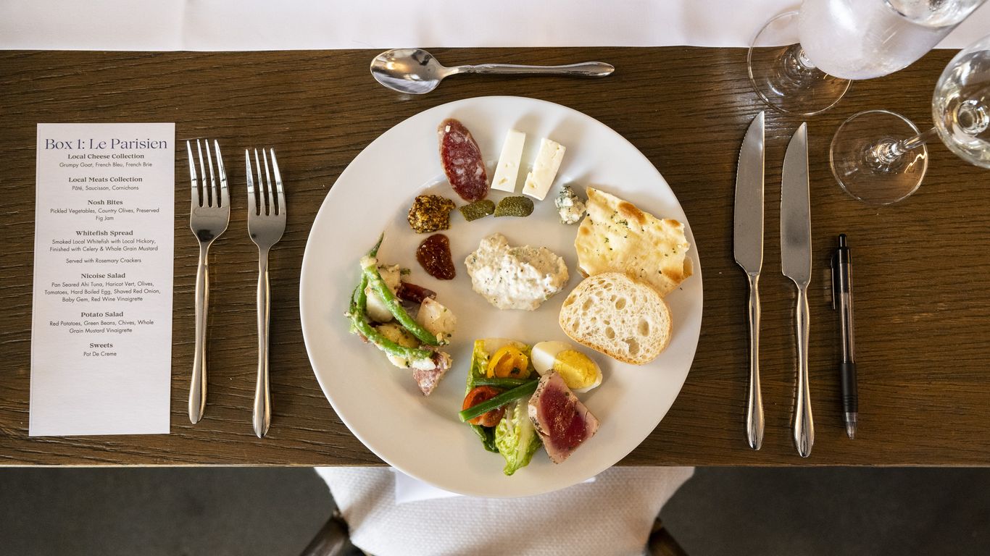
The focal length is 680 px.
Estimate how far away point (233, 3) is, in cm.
49.9
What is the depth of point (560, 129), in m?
0.473
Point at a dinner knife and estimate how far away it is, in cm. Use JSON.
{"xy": [751, 257], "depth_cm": 47.7}
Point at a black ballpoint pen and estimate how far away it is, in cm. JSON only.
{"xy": [846, 332], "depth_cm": 47.4}
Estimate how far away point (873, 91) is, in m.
0.500
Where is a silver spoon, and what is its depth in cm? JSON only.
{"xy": [430, 70], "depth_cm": 48.5}
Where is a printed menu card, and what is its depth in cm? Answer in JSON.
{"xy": [103, 278], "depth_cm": 47.8}
